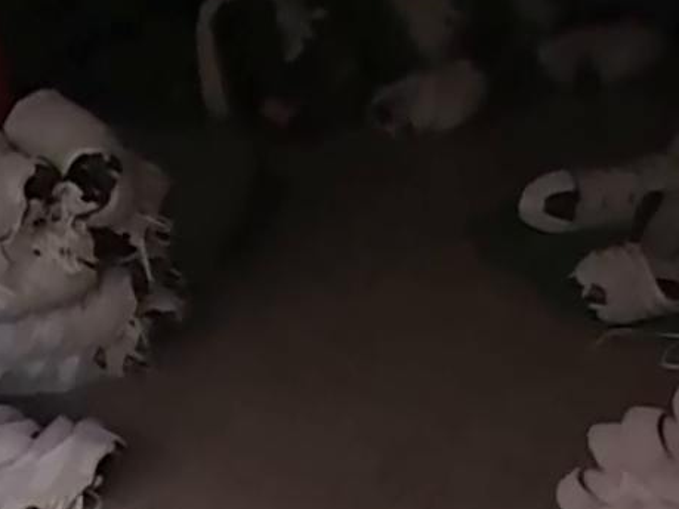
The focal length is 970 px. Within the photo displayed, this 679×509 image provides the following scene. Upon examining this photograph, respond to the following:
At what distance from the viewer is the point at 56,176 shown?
169.8cm

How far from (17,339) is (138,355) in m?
0.23

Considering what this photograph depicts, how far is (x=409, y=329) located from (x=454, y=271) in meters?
0.14

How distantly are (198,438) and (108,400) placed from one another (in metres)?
0.19

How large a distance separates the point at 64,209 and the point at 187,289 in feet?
1.08

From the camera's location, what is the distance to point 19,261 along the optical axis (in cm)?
165.1

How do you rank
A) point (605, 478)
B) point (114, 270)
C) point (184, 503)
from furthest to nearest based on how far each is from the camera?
point (114, 270), point (184, 503), point (605, 478)

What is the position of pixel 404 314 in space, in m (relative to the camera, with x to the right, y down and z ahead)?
(0.121, 0.111, 1.796)

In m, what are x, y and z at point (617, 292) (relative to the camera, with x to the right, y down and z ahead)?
(0.473, 0.064, 1.651)

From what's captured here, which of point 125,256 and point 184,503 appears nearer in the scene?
point 184,503

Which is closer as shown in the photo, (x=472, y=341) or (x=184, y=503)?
(x=184, y=503)

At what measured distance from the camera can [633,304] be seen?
164.1 centimetres

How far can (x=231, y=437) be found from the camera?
1.85 metres

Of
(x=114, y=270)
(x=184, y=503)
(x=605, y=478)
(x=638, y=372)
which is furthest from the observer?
(x=114, y=270)

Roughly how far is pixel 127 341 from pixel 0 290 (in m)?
0.26

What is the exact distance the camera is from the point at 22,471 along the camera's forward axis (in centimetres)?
143.1

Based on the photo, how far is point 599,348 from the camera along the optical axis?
1.61 meters

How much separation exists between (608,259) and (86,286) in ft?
3.03

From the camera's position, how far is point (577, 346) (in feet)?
5.28

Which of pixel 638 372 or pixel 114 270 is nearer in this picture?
pixel 638 372

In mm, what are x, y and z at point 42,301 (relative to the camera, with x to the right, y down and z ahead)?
(-519, 82, 1687)

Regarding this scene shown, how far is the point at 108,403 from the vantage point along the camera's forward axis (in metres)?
1.80

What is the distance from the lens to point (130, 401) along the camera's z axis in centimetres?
181.0
